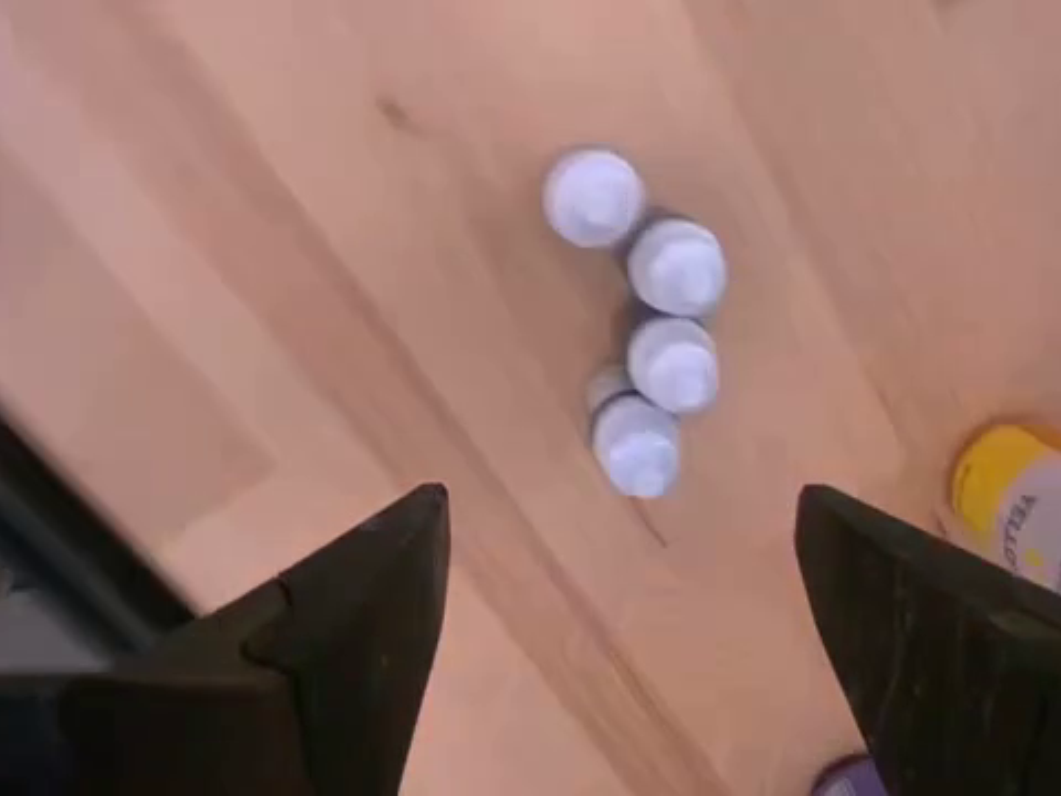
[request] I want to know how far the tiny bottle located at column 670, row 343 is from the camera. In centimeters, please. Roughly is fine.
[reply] I'd say 13 centimeters.
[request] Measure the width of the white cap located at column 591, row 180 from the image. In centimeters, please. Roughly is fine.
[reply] It's about 2 centimeters across.
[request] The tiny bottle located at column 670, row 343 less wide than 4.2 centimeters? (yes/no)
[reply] Yes.
